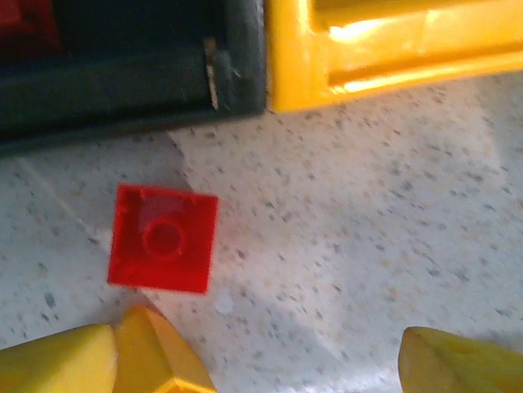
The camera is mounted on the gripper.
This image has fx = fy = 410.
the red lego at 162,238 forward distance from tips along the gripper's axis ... 1.6 inches
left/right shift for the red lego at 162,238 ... Left by 1.2 inches
